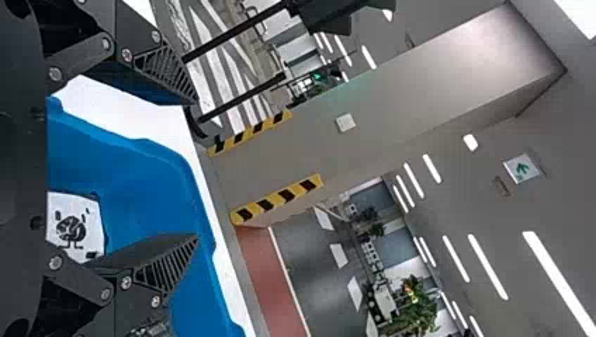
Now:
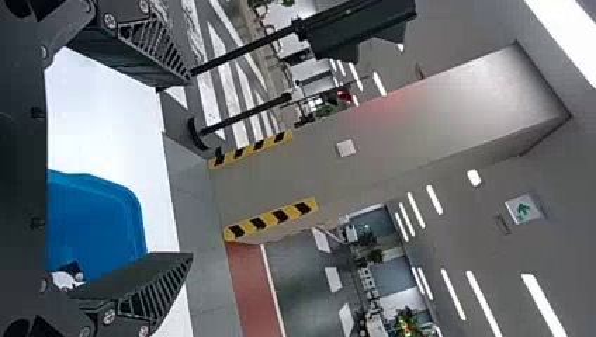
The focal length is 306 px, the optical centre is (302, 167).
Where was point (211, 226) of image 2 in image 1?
[219, 212]
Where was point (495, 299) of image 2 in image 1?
[497, 259]
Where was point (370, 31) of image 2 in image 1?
[362, 0]
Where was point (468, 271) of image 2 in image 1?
[470, 235]
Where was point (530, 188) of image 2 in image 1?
[528, 148]
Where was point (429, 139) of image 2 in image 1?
[427, 106]
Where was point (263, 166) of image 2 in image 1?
[264, 148]
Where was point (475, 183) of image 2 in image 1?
[472, 147]
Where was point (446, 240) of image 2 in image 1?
[446, 208]
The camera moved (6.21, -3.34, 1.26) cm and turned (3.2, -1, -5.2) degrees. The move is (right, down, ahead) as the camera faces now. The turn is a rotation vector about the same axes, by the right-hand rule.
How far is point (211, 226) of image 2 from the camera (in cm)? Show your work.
Match in image 1: (219, 212)
Lens distortion: small
With the camera's turn undone = (219, 212) rotated by (-3.2, 1, 5.2) degrees = (219, 222)
Shift in x = 219 - 211 = 8 px, too small to triangulate
Depth by eye ≈ 232.1 cm
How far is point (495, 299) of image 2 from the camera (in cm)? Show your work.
Match in image 1: (497, 259)
Lens distortion: small
With the camera's turn undone = (497, 259) rotated by (-3.2, 1, 5.2) degrees = (498, 297)
Shift in x = 498 - 495 = 3 px, too small to triangulate
Depth by eye ≈ 496.9 cm
